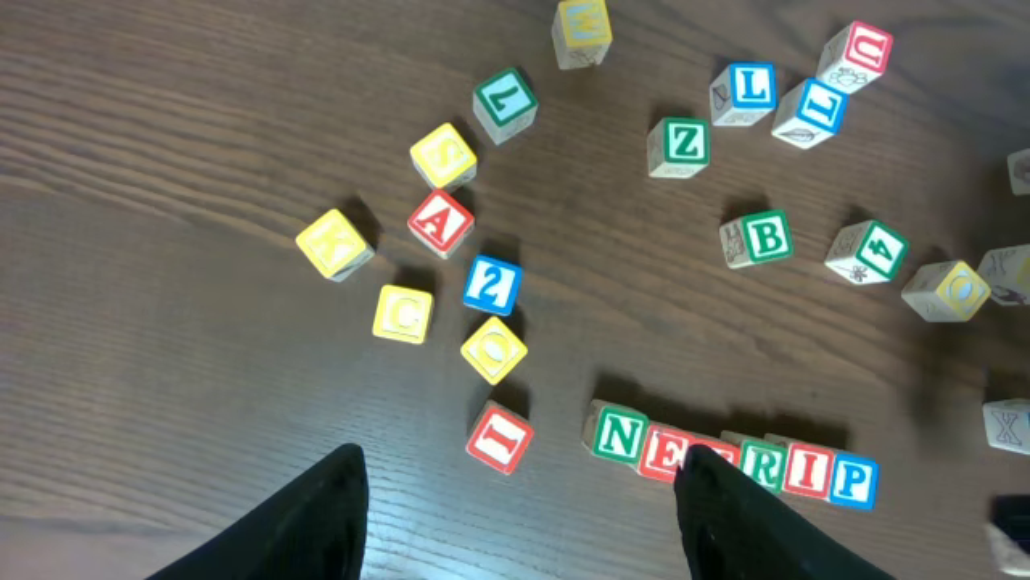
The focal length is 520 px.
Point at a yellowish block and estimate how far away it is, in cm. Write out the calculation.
Location: (441, 153)
Edges: (424, 176), (466, 144)
Size in the image = sqrt((466 - 424)^2 + (176 - 144)^2) = 53 px
Real size: about 3.2 cm
Depth = focal length * real size / size in the image = 520 * 3.2 / 53 = 31.4 cm
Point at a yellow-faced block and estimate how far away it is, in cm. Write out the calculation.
Location: (494, 352)
Edges: (475, 332), (512, 368)
Size in the image = sqrt((512 - 475)^2 + (368 - 332)^2) = 52 px
Real size: about 3.0 cm
Depth = focal length * real size / size in the image = 520 * 3.0 / 52 = 30.0 cm
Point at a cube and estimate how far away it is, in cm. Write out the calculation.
Location: (866, 255)
Edges: (851, 282), (883, 226)
Size in the image = sqrt((883 - 851)^2 + (282 - 226)^2) = 64 px
Real size: about 4.2 cm
Depth = focal length * real size / size in the image = 520 * 4.2 / 64 = 34.1 cm
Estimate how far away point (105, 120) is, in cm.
32.4
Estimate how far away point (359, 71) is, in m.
0.341
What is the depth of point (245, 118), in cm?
33.2
